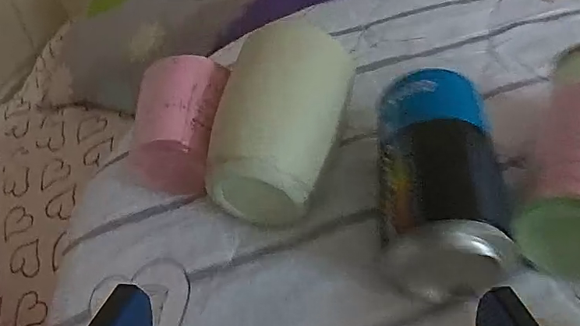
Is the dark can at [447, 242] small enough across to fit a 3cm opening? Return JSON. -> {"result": false}
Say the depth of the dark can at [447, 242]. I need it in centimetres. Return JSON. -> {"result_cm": 20.1}
